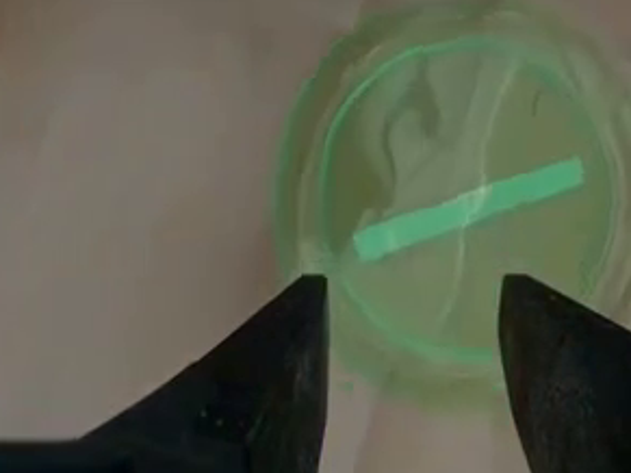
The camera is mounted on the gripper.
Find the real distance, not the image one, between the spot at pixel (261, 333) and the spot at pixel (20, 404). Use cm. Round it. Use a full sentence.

Going straight from the spot at pixel (261, 333) to the spot at pixel (20, 404) covers 19 cm.

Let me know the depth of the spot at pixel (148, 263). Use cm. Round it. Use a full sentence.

From the viewpoint of this photo, the spot at pixel (148, 263) is 25 cm away.

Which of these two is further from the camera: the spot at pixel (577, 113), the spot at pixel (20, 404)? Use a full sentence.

Seen from the camera, of the spot at pixel (577, 113) and the spot at pixel (20, 404) the further one is the spot at pixel (577, 113).

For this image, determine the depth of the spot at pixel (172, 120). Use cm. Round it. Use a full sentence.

The spot at pixel (172, 120) is at a depth of 25 cm.

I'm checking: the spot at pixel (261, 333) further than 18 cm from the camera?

no

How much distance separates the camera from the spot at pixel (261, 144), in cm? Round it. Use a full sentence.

Along the camera's viewing axis, the spot at pixel (261, 144) is 26 cm out.

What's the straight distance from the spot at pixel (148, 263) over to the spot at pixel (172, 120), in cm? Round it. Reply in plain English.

Straight-line distance, the spot at pixel (148, 263) to the spot at pixel (172, 120): 5 cm.

